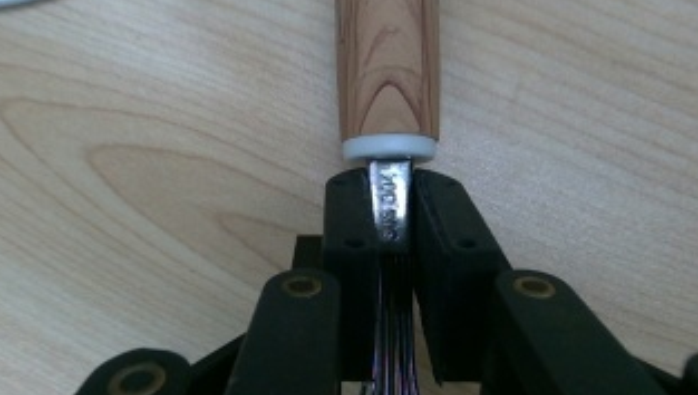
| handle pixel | 386,21 |
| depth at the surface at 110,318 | 12.3 centimeters. |
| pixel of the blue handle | Blue handle not found. |
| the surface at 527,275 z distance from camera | 7.5 centimeters. |
